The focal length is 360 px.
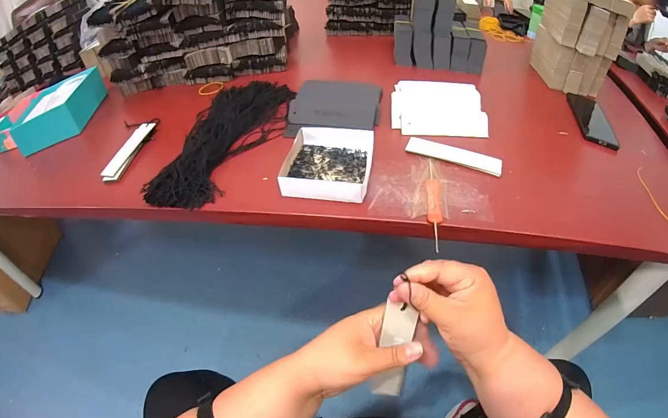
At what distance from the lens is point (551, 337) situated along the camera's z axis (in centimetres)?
101.6

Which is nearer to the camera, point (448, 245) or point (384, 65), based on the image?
point (384, 65)

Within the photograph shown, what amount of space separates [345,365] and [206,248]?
1100 millimetres

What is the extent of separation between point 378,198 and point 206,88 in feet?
1.453

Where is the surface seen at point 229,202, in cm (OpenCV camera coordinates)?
(-12.5, -1.0, 41.8)

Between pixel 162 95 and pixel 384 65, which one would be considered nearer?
pixel 162 95

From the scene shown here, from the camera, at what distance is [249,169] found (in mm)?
458

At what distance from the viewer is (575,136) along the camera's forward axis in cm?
48.9

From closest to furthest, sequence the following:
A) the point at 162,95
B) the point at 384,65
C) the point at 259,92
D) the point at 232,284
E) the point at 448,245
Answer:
the point at 259,92 < the point at 162,95 < the point at 384,65 < the point at 232,284 < the point at 448,245

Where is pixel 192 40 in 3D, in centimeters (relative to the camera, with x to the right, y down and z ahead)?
(-27.2, -33.7, 60.8)

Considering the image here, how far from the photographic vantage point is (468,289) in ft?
0.959

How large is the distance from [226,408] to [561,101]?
0.747 metres

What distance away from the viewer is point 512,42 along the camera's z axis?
0.796 meters

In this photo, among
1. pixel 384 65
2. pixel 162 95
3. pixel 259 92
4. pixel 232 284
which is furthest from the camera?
pixel 232 284

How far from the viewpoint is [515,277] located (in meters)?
1.213

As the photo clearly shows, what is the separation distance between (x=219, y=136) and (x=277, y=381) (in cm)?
33.8

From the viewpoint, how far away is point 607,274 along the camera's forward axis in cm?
109.6

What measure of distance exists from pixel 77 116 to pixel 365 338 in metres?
0.684

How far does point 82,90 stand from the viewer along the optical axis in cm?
58.6

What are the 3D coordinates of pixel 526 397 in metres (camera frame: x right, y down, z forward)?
(0.184, 0.171, 0.266)

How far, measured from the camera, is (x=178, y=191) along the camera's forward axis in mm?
411

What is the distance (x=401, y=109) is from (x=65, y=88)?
68.5cm
